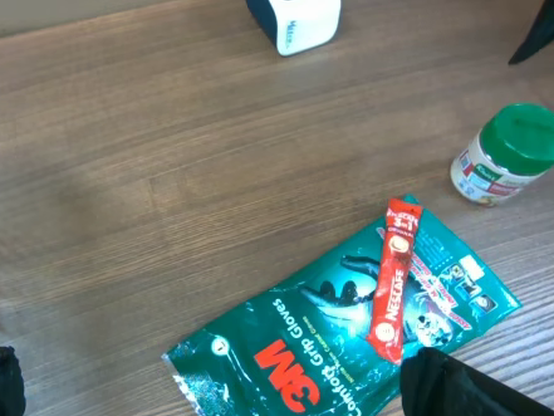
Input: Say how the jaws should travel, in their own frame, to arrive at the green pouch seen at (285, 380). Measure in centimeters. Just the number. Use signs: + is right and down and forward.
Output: [+5.5, +18.4, +16.9]
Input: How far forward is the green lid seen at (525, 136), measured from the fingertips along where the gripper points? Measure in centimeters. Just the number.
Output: 27.3
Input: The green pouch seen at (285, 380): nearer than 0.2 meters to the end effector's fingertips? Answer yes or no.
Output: No
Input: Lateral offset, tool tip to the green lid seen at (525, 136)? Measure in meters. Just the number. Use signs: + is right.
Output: +0.263
